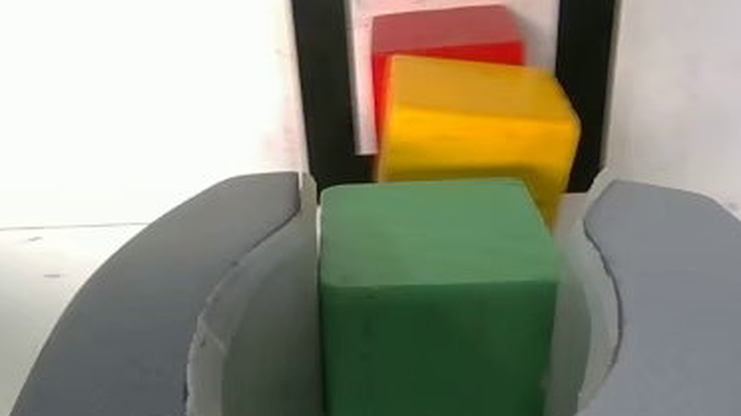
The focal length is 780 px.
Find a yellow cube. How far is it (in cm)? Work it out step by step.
Pixel: (463, 118)
Edge pixels: (387, 107), (574, 154)
Span in the image = √((574 - 387)² + (154 - 107)²) = 193 px
True span ≈ 4.1 cm
Distance = focal length × true span / span in the image = 780 × 4.1 / 193 = 16.6 cm
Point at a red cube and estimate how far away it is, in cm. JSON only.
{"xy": [481, 32], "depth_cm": 20.7}
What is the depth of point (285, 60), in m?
0.245
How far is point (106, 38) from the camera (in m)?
0.246
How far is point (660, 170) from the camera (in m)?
0.254
